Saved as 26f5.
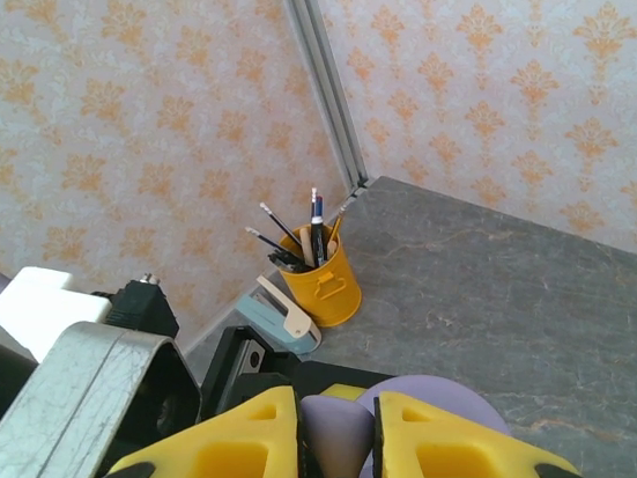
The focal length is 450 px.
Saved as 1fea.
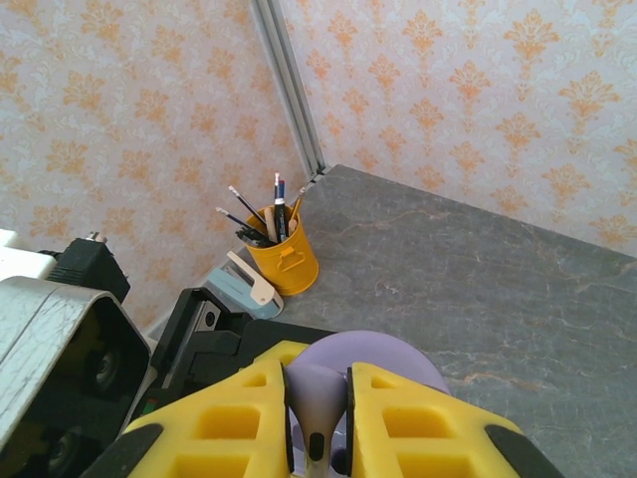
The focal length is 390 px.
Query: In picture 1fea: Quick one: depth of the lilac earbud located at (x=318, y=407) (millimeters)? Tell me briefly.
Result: Around 88 mm.
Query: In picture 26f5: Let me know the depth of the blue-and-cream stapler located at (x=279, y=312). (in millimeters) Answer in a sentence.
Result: I'd estimate 659 mm.
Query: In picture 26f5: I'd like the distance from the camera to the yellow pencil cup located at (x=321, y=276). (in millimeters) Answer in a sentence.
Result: Its depth is about 573 mm.
